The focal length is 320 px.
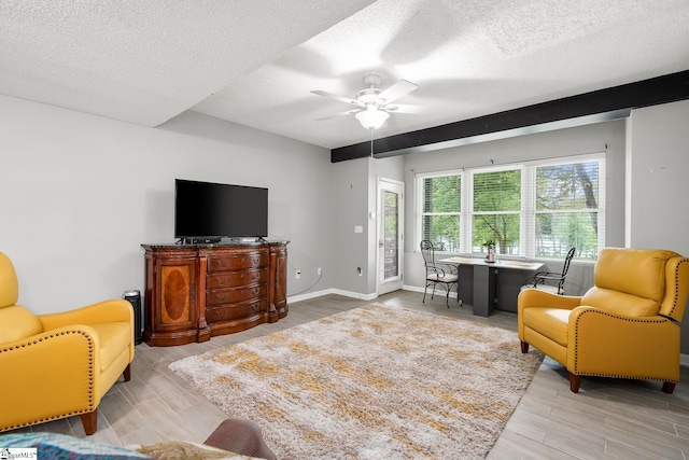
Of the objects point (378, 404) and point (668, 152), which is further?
point (668, 152)

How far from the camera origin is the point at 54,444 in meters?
0.43

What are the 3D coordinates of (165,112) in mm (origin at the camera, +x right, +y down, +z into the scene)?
(-1796, -1176, 3246)

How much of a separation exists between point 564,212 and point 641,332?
109 inches

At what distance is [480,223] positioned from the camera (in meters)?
5.62

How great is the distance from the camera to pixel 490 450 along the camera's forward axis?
1842 millimetres

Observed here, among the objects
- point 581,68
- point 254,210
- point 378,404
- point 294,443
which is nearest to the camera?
point 294,443

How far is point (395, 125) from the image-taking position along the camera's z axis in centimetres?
464

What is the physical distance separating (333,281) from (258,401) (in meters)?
3.77

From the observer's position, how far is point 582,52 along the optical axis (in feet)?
8.70

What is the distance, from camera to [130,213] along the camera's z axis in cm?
365

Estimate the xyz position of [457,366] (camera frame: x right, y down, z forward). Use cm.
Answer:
(101, 123, 291)

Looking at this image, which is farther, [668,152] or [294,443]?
[668,152]

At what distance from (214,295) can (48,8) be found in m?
2.80

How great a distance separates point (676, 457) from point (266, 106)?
443cm

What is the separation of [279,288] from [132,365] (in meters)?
1.86

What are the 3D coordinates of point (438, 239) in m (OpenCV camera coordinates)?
(1.78, 0.18, 6.12)

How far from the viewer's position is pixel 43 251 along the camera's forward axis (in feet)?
10.3

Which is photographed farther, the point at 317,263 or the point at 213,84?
the point at 317,263

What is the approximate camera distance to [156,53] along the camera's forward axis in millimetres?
2168

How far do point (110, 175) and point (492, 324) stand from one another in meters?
4.88

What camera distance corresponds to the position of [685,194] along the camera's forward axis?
304cm

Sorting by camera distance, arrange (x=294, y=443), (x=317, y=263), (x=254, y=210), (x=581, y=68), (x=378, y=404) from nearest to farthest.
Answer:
(x=294, y=443) → (x=378, y=404) → (x=581, y=68) → (x=254, y=210) → (x=317, y=263)
